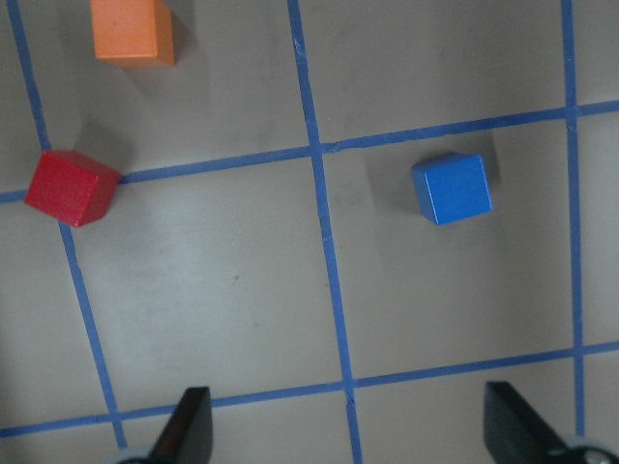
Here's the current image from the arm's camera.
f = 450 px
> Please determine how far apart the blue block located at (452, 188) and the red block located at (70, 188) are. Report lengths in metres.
0.320 m
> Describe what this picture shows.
Coloured blocks sit on a grey surface marked with lines, with dark gripper fingers at the bottom edge of the view.
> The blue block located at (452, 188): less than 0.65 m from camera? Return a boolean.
true
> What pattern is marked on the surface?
Blue lines cross to form a grid on the surface.
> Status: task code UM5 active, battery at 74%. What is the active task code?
The active task code is UM5.
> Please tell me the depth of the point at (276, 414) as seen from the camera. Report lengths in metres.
0.471 m
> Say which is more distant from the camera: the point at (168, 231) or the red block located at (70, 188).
the point at (168, 231)
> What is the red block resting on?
The red block is resting on a grey surface, over one of the lines marked on it.
